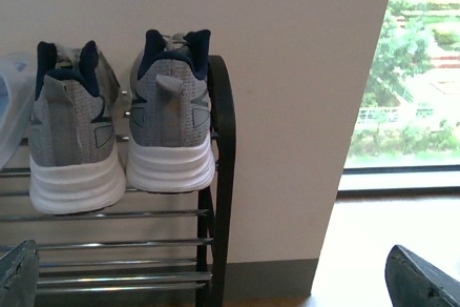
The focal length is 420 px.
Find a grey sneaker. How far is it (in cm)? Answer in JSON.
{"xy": [75, 164], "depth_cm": 34.3}
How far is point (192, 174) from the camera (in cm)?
34.6
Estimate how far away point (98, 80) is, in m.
0.353
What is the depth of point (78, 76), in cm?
32.9
